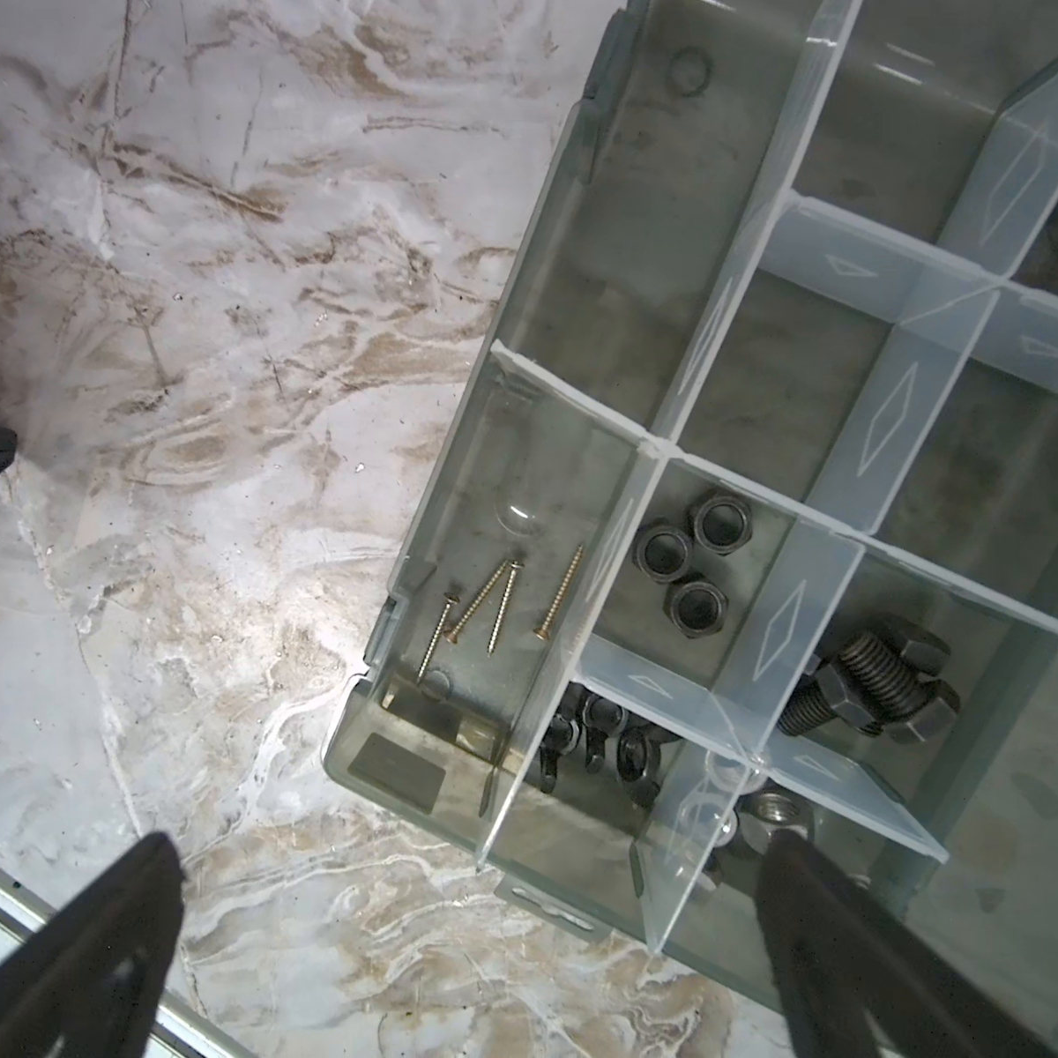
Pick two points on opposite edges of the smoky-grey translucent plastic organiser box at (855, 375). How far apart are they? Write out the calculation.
Actual size ≈ 30.3 cm
Opposite edges: (639, 936), (972, 74)
Size in the image = sqrt((972 - 639)^2 + (936 - 74)^2) = 924 px
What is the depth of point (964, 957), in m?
0.241
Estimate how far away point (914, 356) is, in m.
0.190
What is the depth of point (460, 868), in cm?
26.8
